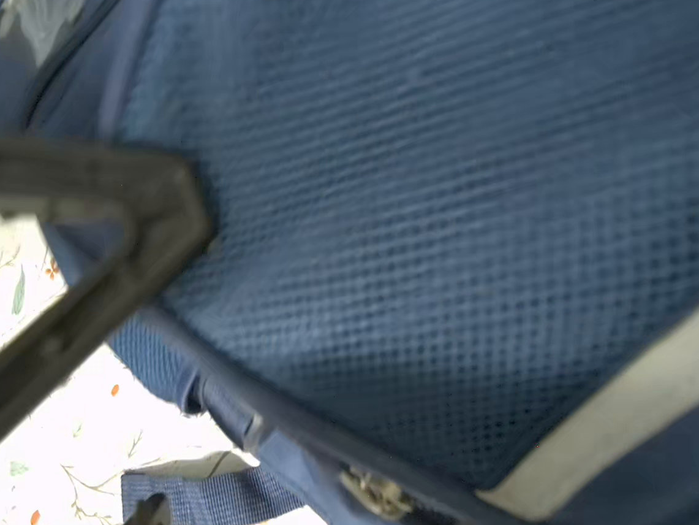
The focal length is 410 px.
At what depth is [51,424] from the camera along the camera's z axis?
250 millimetres

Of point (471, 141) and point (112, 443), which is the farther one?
point (112, 443)

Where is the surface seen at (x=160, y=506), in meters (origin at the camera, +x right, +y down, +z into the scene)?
(-0.039, 0.046, 0.079)

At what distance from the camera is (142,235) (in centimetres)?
6.7

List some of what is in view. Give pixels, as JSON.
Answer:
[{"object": "small metal zip slider", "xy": [377, 489]}]

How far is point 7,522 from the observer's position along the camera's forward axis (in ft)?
0.821

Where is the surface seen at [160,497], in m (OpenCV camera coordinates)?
(-0.040, 0.046, 0.081)

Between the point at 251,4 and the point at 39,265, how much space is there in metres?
0.293

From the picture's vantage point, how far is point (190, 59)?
0.067 metres

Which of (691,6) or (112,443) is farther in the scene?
(112,443)

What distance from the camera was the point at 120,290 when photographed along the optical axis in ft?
0.211

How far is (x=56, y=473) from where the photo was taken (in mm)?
243

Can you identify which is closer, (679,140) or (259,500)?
(679,140)

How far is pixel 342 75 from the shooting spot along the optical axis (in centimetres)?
6.3

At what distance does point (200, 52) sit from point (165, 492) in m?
0.224

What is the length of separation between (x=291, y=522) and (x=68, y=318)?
17.4 cm

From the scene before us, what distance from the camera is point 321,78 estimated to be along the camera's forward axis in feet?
0.210

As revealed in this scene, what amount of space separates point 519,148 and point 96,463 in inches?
11.06
